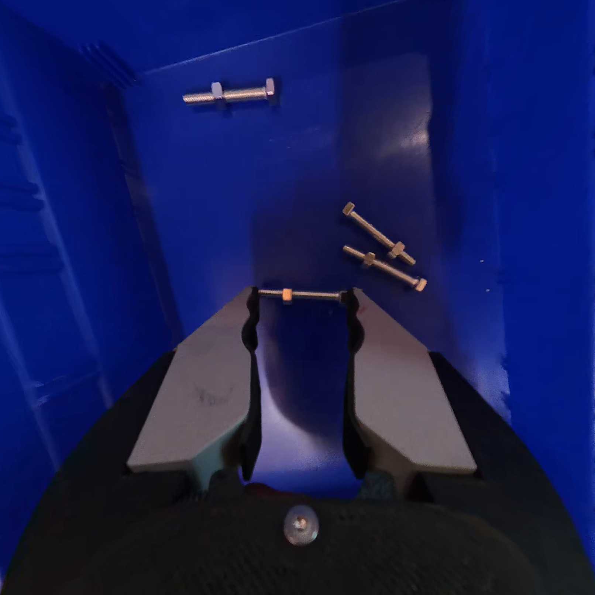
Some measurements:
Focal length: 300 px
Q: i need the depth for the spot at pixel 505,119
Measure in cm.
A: Its depth is about 13 centimeters.
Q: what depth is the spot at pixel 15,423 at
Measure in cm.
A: 10 centimeters from the camera.
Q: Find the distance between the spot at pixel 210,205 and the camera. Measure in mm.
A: Roughly 163 millimeters from the viewpoint.
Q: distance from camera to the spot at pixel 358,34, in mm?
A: About 145 millimeters from the camera.
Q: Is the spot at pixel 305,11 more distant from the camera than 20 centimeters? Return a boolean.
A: False
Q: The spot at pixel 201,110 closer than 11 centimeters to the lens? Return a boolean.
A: False
